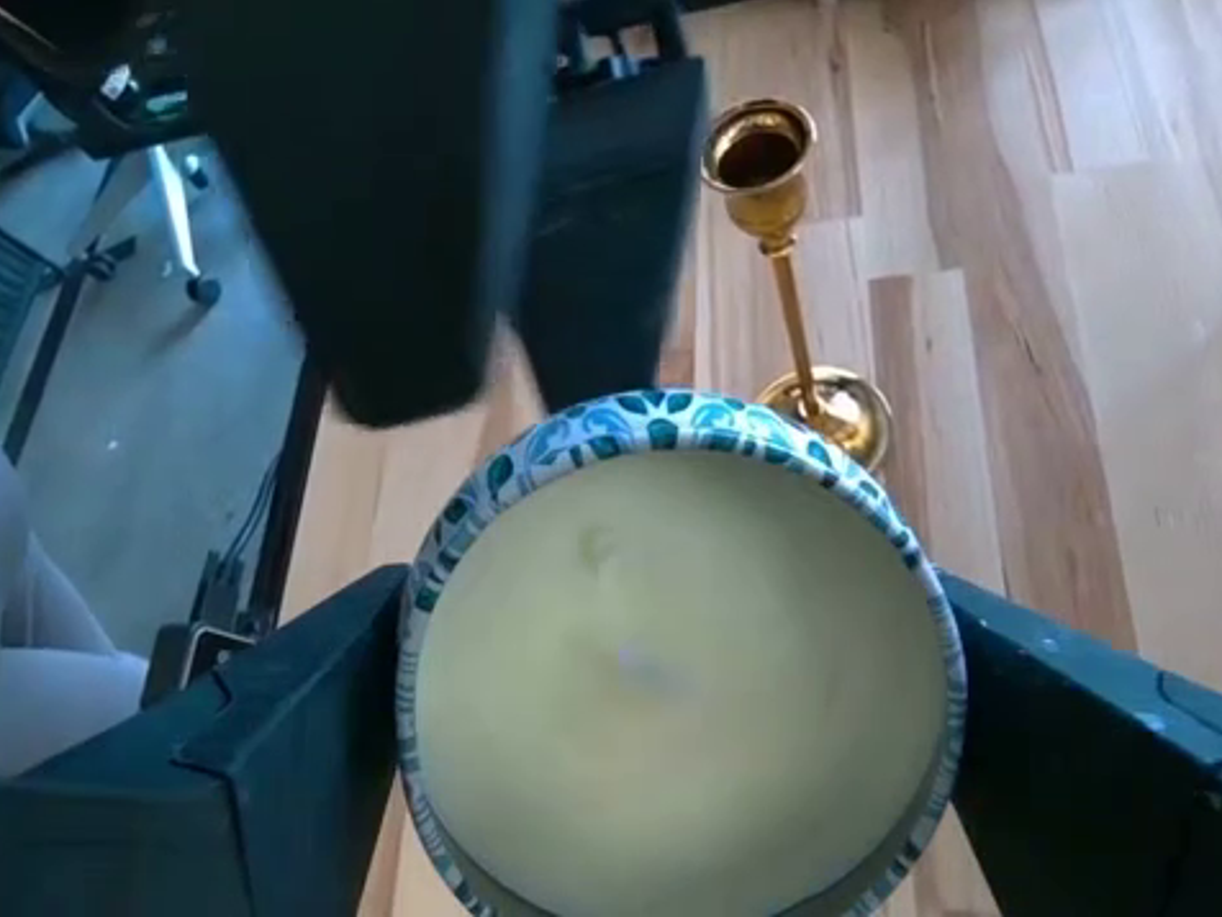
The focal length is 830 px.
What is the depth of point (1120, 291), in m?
0.375
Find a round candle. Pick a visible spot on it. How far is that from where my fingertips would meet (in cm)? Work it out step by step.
Where the fingertips would meet: at (675, 598), depth ≈ 10.9 cm
Round candle: at (684, 661), depth ≈ 9.5 cm
Ahead = object depth - fingertip depth = 9.5 - 10.9 = -1.4 cm
Right of the fingertips ≈ 0.0 cm
Down from the fingertips ≈ 0.5 cm
Straight-line distance = sqrt(ahead^2 + right^2 + down^2) = sqrt((-1.4)^2 + 0.0^2 + 0.5^2) = 1.5 cm
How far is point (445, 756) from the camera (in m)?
0.089
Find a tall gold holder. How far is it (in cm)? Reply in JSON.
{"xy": [758, 147], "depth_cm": 23.7}
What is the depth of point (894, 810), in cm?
9.0
